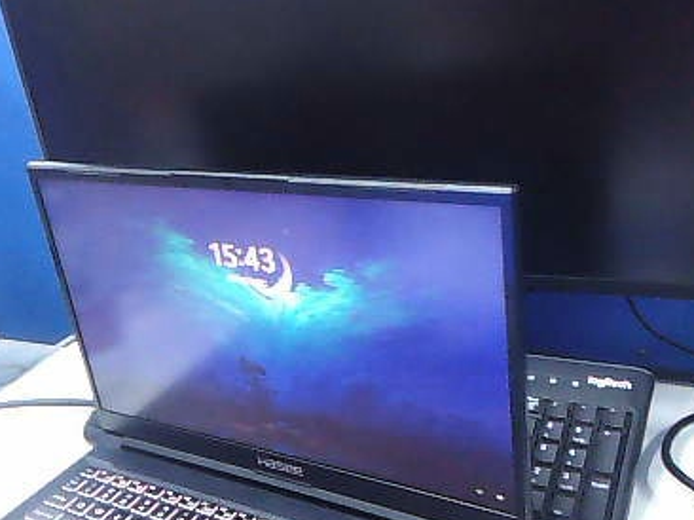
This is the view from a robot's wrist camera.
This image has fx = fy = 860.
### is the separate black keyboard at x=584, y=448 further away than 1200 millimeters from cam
No.

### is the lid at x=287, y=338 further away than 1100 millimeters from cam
No.

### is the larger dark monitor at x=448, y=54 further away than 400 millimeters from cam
Yes.

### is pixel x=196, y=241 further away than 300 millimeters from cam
Yes.

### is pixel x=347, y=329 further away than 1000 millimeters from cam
No.

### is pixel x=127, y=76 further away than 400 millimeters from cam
Yes.

